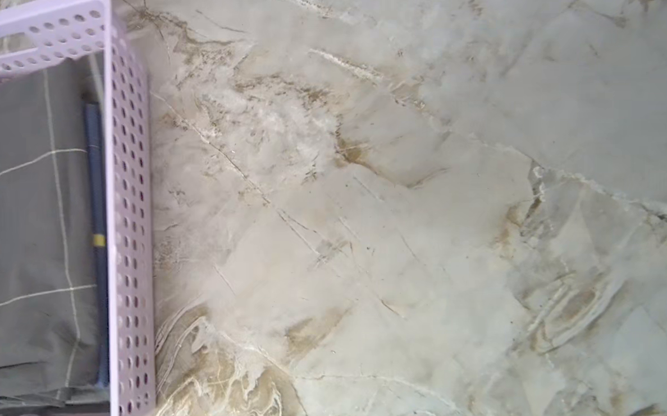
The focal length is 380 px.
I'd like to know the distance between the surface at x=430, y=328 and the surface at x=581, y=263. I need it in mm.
107 mm or so.
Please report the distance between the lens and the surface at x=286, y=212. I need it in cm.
Roughly 32.2 cm.
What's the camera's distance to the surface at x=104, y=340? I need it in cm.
That's 25.2 cm.
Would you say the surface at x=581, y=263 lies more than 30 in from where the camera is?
no
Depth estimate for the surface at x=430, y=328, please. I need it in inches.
It's 11.7 in away.
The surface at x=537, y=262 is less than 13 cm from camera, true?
no
